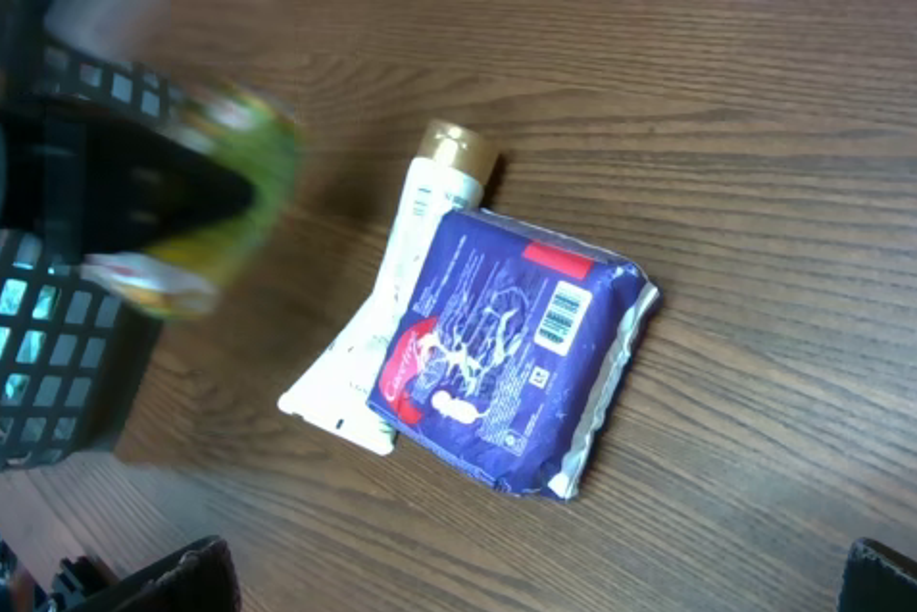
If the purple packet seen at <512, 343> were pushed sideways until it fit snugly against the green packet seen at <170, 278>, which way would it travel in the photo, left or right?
left

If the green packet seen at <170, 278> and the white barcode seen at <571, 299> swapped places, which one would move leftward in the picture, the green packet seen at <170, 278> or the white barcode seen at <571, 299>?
the white barcode

